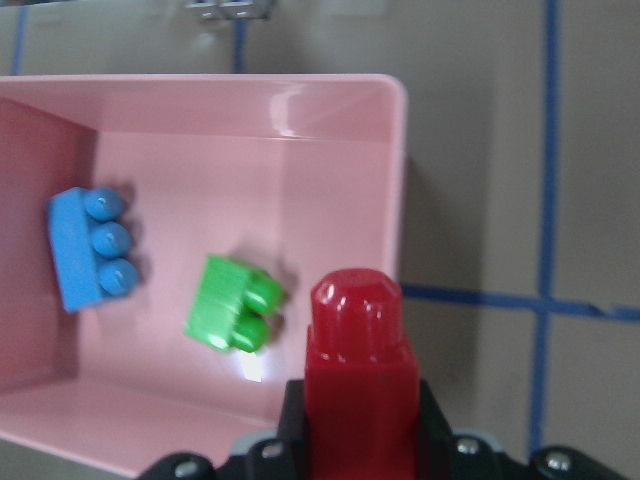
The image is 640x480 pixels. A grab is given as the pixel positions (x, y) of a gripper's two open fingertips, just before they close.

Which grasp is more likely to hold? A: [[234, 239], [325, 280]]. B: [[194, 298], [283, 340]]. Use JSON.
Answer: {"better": "B", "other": "slips"}

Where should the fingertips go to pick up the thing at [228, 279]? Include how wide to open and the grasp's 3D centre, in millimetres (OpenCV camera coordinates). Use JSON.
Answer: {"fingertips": [[235, 244], [247, 360]], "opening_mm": 90, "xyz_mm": [-62, 46, 358]}

